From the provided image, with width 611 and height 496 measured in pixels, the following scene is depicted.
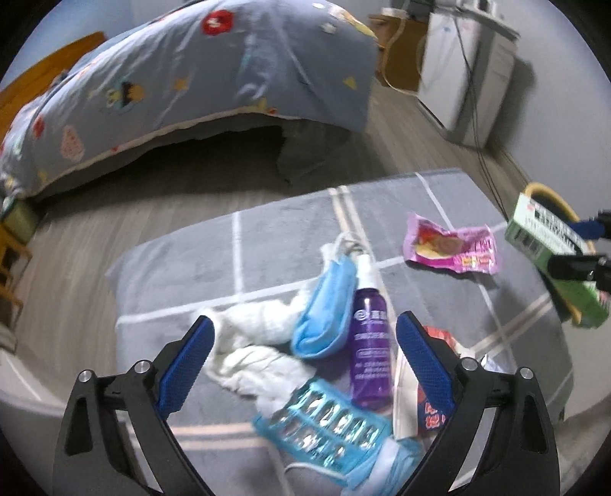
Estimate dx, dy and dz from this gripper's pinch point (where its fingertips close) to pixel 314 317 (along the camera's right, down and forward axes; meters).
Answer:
(0.007, 0.011, 0.028)

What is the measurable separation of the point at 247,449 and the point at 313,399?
0.074 meters

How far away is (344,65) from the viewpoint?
1.229 ft

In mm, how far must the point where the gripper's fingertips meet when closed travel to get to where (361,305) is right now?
65

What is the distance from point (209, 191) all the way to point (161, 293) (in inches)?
18.86

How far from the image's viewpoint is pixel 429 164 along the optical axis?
2.225 feet

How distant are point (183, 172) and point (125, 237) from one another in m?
0.290

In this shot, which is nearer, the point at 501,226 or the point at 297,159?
the point at 501,226

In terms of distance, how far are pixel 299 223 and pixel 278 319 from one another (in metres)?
0.115

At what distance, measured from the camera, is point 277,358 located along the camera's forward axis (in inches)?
6.33

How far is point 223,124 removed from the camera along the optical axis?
20.42 inches

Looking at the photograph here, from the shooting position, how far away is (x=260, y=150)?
2.352ft

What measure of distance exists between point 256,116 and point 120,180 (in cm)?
65.8

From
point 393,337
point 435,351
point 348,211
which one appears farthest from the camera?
point 348,211

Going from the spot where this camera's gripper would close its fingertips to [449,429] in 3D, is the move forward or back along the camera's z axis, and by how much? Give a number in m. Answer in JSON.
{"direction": "back", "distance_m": 0.091}

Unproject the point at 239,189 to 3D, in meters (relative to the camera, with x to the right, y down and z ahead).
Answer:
(-0.184, -0.172, 0.616)

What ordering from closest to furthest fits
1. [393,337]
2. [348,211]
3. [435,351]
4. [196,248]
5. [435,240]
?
[435,351] → [393,337] → [435,240] → [196,248] → [348,211]

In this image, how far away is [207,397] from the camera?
0.523ft

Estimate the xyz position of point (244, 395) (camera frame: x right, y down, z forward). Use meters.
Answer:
(-0.050, 0.118, 0.163)

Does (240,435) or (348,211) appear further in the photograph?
(348,211)

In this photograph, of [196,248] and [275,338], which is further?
[196,248]

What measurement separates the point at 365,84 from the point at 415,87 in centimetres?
109.2

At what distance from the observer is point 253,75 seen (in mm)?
388

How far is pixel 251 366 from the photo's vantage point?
159 millimetres

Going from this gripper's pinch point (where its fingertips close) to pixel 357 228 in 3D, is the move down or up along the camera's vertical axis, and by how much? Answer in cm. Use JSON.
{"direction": "up", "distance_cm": 6.0}

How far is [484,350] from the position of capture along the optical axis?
0.550ft

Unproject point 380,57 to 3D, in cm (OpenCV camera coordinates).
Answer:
(46.7, -120.9, 102.6)
